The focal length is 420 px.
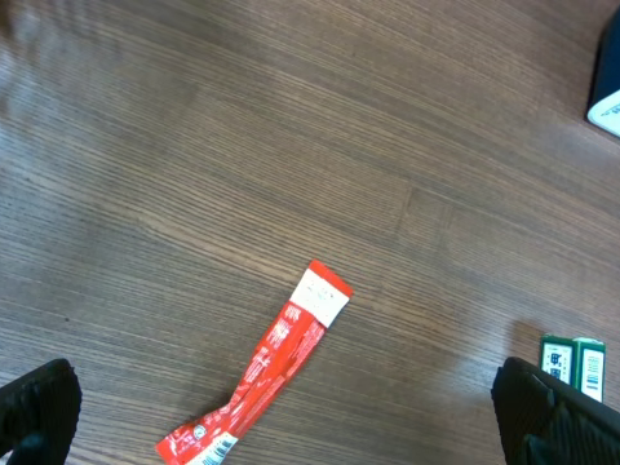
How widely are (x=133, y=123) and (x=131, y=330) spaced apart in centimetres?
12.5

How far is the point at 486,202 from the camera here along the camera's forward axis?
32.8cm

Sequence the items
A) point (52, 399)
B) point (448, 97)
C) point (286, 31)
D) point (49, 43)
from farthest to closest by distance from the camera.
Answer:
point (448, 97)
point (286, 31)
point (49, 43)
point (52, 399)

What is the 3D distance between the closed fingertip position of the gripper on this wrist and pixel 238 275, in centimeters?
17.2

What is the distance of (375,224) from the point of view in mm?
296

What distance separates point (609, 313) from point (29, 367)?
1.382 feet

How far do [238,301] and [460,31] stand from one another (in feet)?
0.898

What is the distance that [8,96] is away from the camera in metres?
0.232

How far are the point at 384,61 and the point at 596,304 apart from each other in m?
0.260

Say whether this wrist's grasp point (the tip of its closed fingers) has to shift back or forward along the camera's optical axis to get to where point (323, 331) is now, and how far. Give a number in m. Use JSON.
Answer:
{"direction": "forward", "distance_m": 0.167}

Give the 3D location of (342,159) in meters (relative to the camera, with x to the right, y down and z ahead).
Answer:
(0.022, -0.051, 0.294)

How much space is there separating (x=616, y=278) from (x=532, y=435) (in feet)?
1.147

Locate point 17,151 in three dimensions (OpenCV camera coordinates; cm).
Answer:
(-16.8, -4.6, 23.0)

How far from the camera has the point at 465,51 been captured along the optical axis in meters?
0.339

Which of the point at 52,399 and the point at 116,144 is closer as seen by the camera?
the point at 52,399

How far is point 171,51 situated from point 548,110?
0.996 ft

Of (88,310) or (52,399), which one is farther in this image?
(88,310)

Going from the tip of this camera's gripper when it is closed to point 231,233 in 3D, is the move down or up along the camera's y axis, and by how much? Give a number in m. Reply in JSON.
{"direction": "up", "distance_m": 0.034}

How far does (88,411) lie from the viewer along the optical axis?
227 millimetres

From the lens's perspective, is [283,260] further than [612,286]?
No

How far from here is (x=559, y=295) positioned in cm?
34.0

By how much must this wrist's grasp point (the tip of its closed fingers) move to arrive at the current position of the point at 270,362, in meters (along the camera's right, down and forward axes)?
(-0.018, 0.043, 0.153)

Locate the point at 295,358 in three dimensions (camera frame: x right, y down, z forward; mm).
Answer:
(-9, 76, 252)

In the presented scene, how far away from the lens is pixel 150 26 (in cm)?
26.2

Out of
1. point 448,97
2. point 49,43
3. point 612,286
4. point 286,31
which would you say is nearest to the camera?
point 49,43

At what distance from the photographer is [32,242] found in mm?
228

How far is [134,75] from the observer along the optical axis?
0.840 ft
